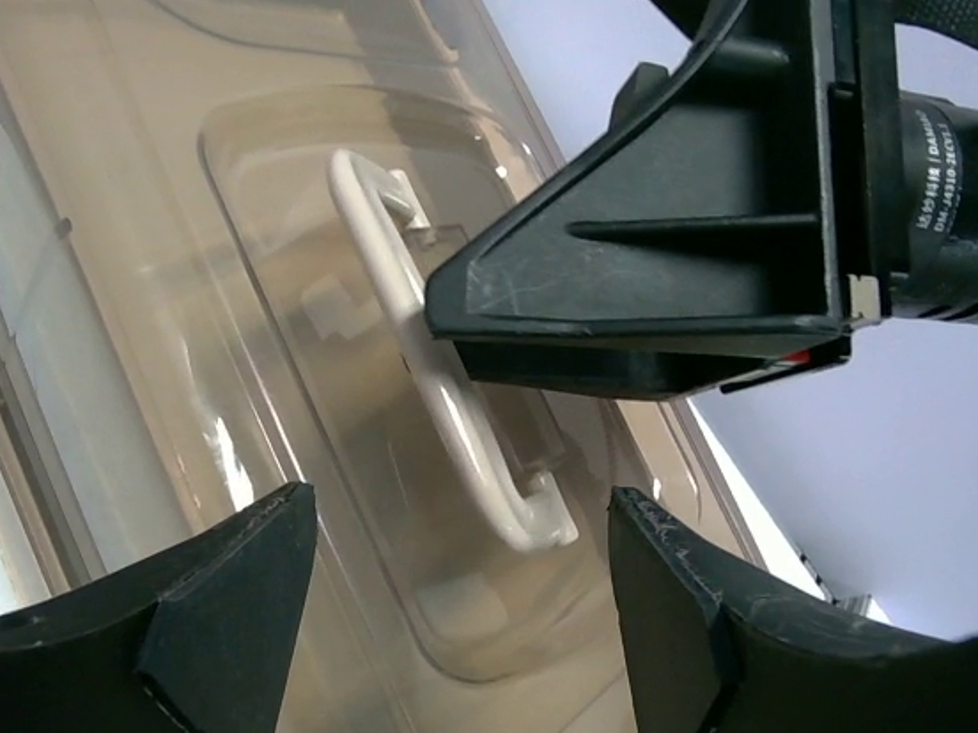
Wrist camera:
The approach depth from the fingertips to the handle is about 22 mm.
